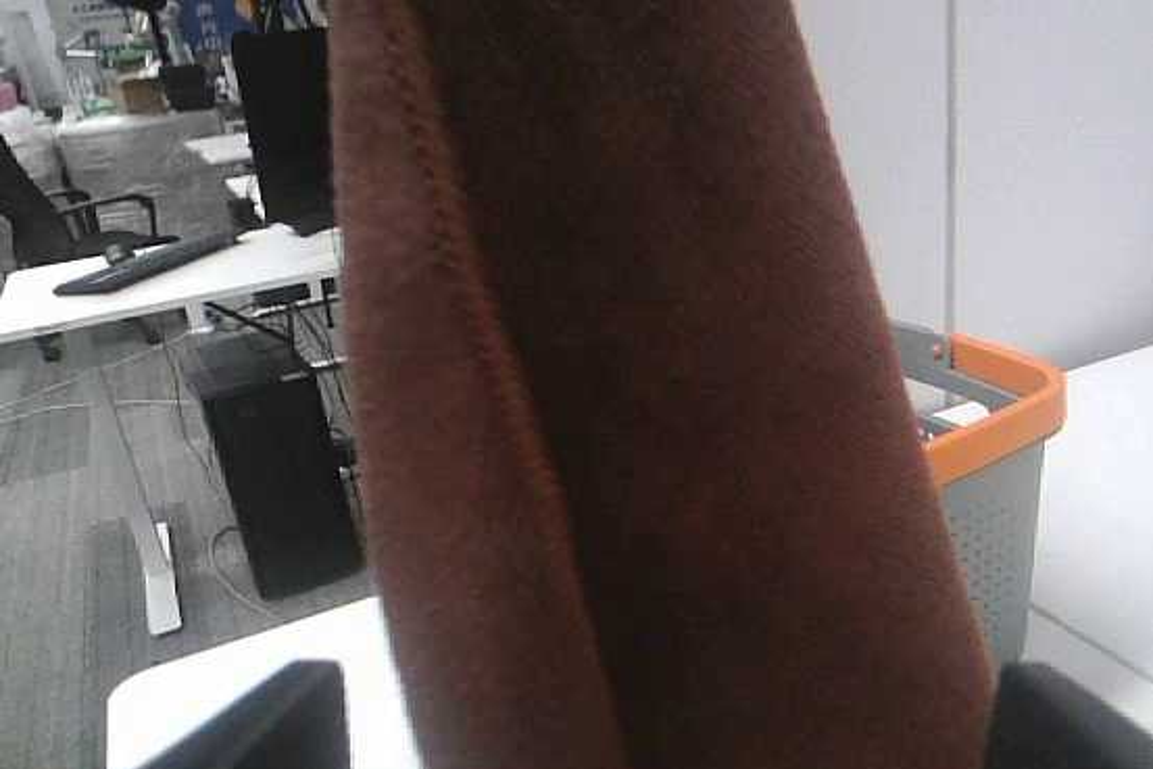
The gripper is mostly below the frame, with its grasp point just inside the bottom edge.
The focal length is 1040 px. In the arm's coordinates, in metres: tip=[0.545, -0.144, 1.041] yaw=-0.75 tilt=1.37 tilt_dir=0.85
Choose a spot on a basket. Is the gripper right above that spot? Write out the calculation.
Basket: pixel (985, 459)
Where the gripper would land: below the image
Offset right in the image ≈ 0.118 m
Offset up in the image ≈ 0.285 m
Image right, in the arm's axes = (cos(yaw), sin(yaw)) = (cos(-0.75), sin(-0.75)) = (0.732, -0.682)
Image up, in the arm's axes = (-sin(yaw), cos(yaw)) = (0.682, 0.732)
Move = offset right · image right + offset up · image up = 0.118 · (0.732, -0.682) + 0.285 · (0.682, 0.732) = (0.281, 0.128) m
Goal = tip + move = (0.545, -0.144) + (0.281, 0.128) = (0.826, -0.016) m
Distance to move = √(0.281² + 0.128²) = 0.309 m
Lined up (within 0.02 m)? 0.309 ≥ 0.02, so no
